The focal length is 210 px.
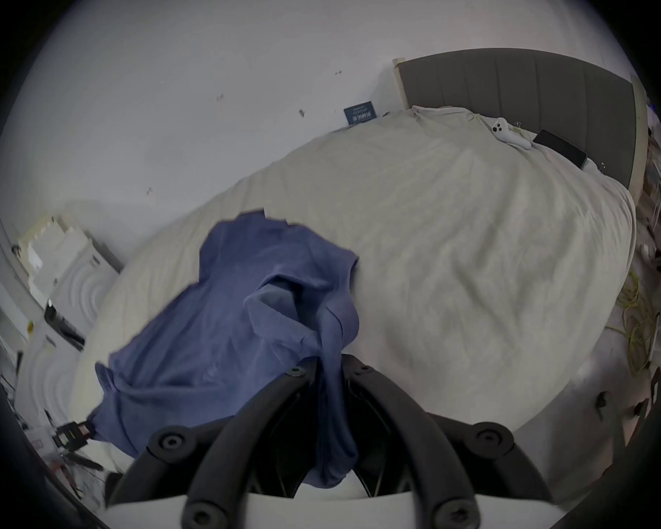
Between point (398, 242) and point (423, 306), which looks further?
point (398, 242)

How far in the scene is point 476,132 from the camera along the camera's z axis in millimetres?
438

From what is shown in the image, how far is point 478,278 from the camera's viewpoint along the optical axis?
0.635ft

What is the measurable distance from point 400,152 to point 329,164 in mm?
212

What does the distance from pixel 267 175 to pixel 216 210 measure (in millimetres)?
246

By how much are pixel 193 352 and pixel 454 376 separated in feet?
1.076

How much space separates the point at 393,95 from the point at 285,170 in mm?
883

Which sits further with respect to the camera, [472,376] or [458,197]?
[458,197]

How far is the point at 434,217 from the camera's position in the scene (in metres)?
0.283

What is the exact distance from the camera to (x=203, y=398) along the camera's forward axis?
0.614ft

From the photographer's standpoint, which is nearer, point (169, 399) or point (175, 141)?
point (169, 399)

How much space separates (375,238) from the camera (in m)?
0.295

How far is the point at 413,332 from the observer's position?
18.7 centimetres

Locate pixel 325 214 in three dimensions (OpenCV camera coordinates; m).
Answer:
(-0.009, -0.094, 0.385)

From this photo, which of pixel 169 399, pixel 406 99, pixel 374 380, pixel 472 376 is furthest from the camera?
pixel 406 99

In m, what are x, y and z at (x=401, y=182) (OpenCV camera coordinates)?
(0.140, -0.164, 0.377)

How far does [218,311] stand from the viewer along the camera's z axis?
11.25 inches

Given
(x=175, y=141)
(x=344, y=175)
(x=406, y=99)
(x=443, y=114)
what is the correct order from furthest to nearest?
(x=406, y=99) > (x=175, y=141) > (x=443, y=114) > (x=344, y=175)

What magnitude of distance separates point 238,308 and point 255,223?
0.191 meters

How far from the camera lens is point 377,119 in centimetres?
87.6

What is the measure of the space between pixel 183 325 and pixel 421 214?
1.429 feet

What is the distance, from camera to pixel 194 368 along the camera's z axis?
22.4 centimetres

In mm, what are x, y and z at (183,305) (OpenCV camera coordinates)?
(-280, 76, 328)
